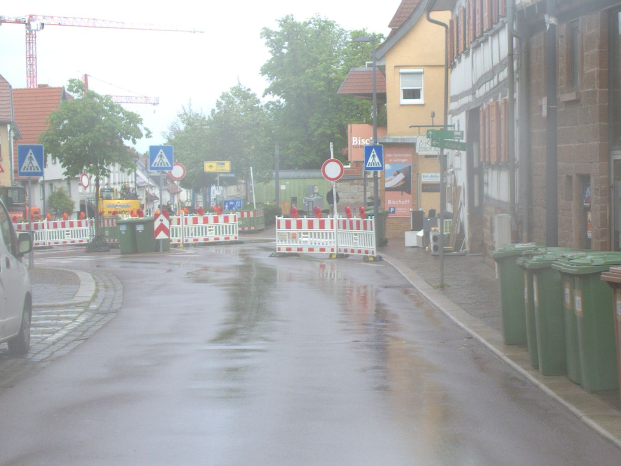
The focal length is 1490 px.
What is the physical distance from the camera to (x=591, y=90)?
23.2m

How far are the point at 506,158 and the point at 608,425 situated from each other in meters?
19.7

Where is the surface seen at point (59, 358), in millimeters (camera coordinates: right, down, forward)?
(-2686, 1334, 16020)

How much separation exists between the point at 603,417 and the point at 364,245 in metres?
27.4

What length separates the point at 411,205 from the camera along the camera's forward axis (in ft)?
169

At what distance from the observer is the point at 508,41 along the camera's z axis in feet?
99.8

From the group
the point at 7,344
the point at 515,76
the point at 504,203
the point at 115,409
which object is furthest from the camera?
the point at 504,203

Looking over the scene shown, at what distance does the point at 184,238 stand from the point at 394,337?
10848 millimetres

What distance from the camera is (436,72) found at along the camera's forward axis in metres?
51.0

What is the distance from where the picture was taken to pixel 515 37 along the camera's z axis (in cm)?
2912

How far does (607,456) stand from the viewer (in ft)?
30.1

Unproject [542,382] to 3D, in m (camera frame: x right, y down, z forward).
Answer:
(2.03, 1.30, 13.11)

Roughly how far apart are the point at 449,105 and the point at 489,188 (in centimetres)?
1434

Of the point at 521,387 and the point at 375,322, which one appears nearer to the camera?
the point at 521,387

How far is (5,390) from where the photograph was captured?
13.3 metres

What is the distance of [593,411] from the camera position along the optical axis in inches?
454

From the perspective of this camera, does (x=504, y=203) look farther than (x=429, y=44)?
No

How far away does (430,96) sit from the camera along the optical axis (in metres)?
51.2

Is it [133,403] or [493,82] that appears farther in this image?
[493,82]

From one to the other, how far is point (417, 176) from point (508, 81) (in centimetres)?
2074

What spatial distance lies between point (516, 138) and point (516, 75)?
5.10 feet

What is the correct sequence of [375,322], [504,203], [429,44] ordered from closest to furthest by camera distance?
[504,203], [375,322], [429,44]

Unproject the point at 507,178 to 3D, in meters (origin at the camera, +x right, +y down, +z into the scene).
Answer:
(4.05, -1.12, 30.69)
